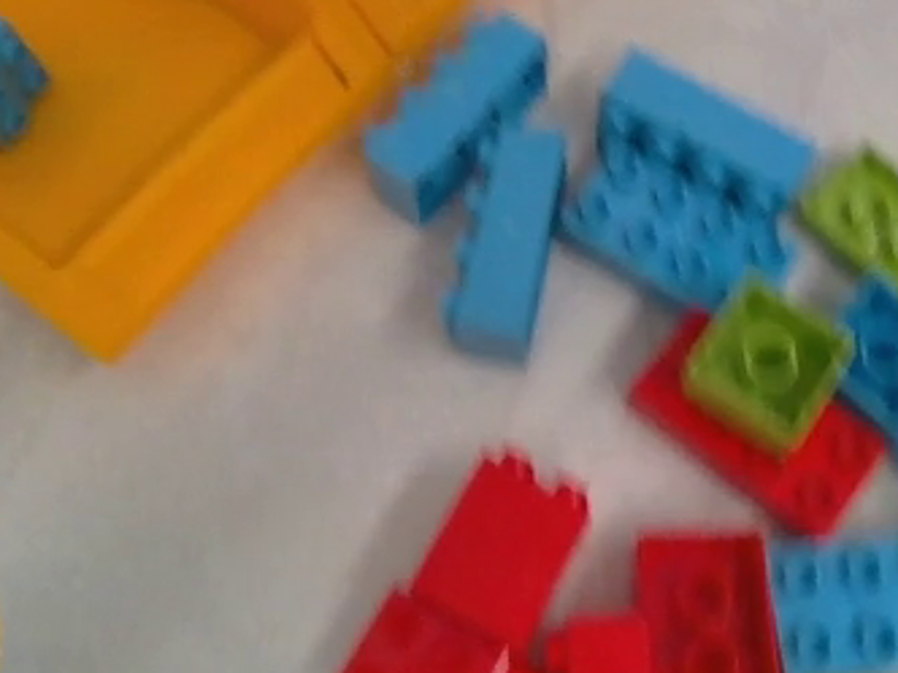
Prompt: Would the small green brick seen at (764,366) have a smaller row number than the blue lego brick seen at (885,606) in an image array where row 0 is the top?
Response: yes

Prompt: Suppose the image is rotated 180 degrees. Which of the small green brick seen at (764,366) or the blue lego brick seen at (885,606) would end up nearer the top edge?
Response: the blue lego brick

